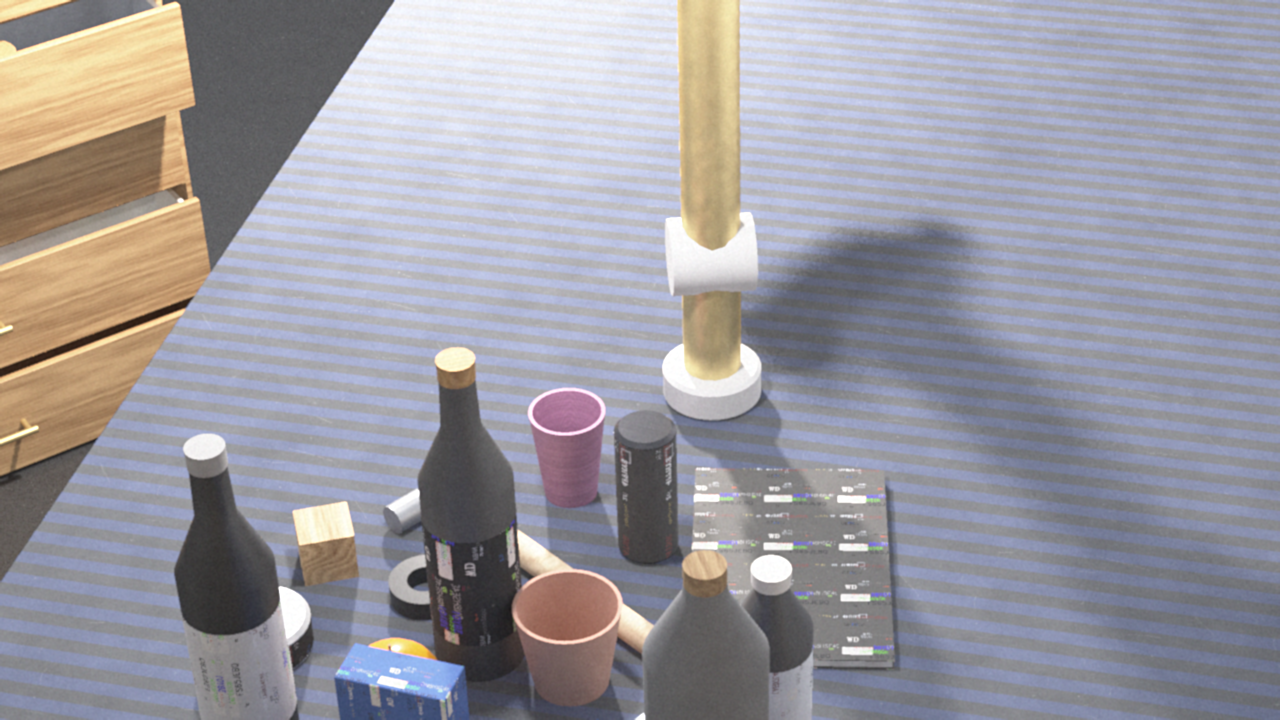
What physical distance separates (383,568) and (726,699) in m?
0.54

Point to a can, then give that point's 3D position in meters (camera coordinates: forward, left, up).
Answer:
(646, 486), at (2.013, -0.005, -0.107)

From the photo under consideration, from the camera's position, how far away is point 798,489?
6.990 feet

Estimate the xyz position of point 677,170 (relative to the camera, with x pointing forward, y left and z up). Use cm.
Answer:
(259.2, -4.1, 20.6)

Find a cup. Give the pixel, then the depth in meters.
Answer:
(568, 619), 1.961 meters

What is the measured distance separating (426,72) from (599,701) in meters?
1.07

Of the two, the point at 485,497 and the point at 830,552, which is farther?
the point at 830,552

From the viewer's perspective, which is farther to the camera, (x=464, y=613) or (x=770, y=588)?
(x=464, y=613)

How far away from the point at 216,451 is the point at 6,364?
6.006ft

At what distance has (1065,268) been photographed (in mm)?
2421

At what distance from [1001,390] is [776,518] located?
0.968 ft

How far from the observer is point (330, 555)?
2.04 meters

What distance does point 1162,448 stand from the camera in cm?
218.1

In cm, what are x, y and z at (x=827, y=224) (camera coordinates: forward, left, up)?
(249.8, -19.7, 14.2)

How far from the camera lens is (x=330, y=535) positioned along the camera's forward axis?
2039 millimetres

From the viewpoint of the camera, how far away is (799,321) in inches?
92.81

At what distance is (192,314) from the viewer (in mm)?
2394

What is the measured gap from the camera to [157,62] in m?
3.30

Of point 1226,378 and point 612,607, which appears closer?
point 612,607
